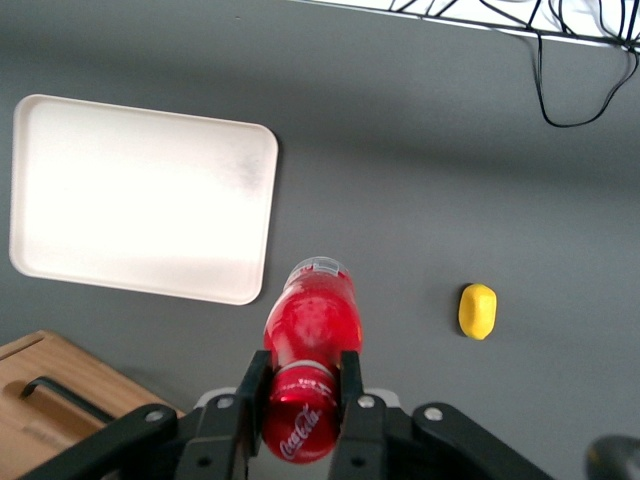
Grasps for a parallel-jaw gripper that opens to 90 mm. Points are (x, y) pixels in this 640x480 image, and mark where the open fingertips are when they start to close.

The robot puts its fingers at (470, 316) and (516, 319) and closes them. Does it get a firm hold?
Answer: No

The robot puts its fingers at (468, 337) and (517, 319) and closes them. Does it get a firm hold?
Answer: No

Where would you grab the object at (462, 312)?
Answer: [[453, 308], [498, 309]]

